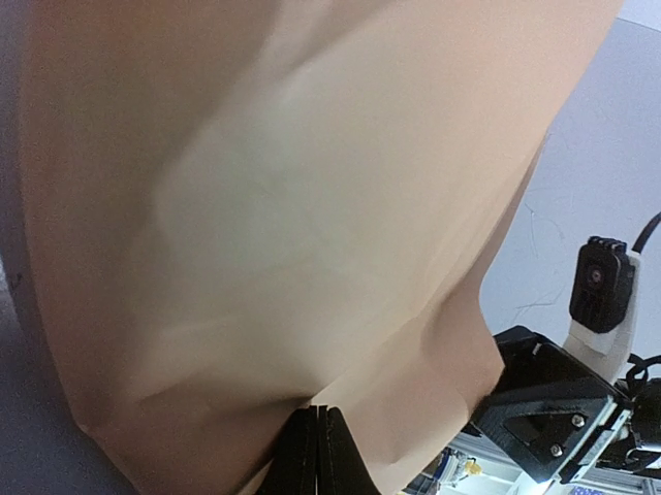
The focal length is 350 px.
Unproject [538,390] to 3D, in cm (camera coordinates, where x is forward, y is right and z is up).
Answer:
(14.4, 11.0, -7.6)

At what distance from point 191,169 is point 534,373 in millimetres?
235

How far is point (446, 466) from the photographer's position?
774mm

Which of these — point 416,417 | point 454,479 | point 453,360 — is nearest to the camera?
point 416,417

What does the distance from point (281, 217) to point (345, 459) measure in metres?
0.057

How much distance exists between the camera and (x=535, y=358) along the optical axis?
7.88 inches

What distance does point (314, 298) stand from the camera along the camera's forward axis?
0.325 feet

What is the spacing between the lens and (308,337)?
10.0cm

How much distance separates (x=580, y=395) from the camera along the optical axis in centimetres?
13.6

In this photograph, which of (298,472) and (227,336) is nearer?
(298,472)

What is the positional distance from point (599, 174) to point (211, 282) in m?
0.737

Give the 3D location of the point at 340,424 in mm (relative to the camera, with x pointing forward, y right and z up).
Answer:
(79, 5, -46)

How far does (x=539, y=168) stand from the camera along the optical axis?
590mm

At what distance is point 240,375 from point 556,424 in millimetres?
177

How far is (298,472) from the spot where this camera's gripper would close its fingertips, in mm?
34

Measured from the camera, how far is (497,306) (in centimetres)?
68.5

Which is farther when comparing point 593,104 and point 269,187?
point 593,104

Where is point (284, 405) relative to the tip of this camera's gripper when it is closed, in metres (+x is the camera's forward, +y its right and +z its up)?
(-0.002, -0.011, 0.005)

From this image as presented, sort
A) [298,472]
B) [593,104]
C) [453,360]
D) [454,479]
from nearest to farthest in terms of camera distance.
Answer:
[298,472] → [453,360] → [593,104] → [454,479]

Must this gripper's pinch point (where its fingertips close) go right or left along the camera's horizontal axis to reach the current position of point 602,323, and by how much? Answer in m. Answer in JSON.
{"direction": "right", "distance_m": 0.174}

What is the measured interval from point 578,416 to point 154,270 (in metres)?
0.209

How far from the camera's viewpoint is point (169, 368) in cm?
7.1

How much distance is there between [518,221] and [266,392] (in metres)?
0.684

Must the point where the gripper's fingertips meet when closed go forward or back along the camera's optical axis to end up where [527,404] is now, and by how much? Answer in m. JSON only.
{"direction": "forward", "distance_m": 0.047}

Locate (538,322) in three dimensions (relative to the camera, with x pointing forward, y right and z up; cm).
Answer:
(64.2, 46.5, -17.4)

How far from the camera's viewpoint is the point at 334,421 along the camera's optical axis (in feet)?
0.263
